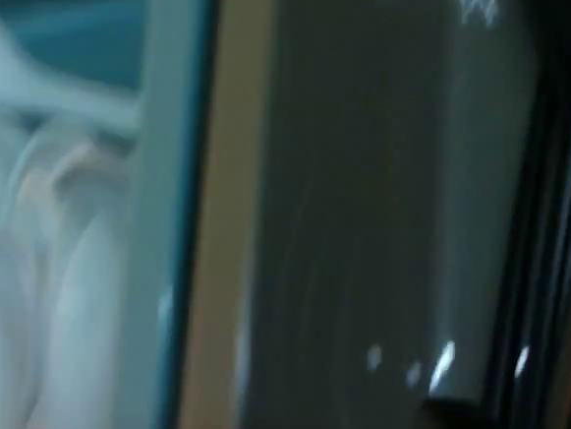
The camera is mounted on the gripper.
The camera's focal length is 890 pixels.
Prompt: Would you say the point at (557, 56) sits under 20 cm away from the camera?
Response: no

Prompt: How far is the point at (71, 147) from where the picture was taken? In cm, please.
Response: That's 28.3 cm.

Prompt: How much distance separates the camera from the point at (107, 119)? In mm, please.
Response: Its depth is about 292 mm.

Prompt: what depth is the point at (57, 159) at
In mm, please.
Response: I'd estimate 281 mm.

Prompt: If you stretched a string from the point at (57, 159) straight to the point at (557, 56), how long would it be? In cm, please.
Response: Around 15.0 cm.

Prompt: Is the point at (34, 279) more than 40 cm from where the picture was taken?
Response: no

